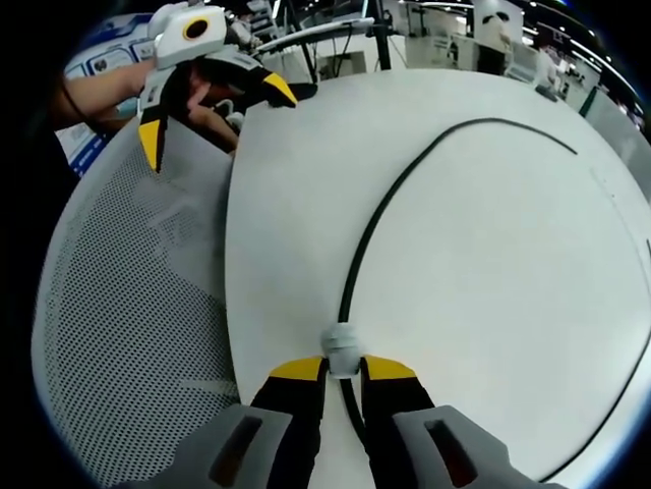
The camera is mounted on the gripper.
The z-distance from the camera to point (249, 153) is 261 mm.
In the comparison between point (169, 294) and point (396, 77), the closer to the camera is point (169, 294).
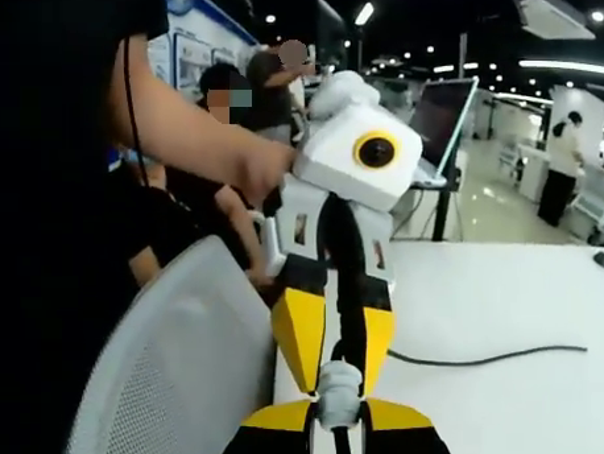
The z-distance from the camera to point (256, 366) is 325 mm.
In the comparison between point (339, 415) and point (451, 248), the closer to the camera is point (339, 415).
